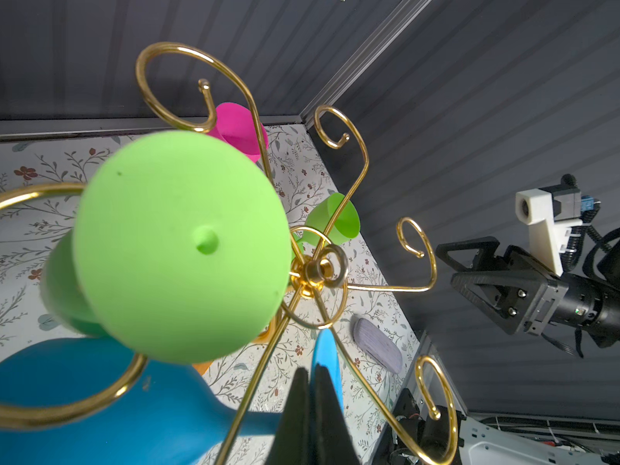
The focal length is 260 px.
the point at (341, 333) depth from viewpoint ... 0.58 m
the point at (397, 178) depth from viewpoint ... 0.73 m
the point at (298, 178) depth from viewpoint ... 0.68 m
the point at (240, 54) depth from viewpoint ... 0.47 m
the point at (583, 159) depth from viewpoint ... 0.50 m
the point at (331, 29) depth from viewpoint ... 0.54 m
